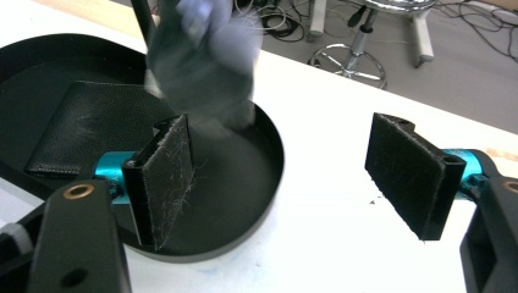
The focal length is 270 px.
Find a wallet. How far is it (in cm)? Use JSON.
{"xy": [109, 112], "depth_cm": 23.4}
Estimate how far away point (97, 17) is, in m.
0.34
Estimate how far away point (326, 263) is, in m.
0.20
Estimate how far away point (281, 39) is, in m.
1.40
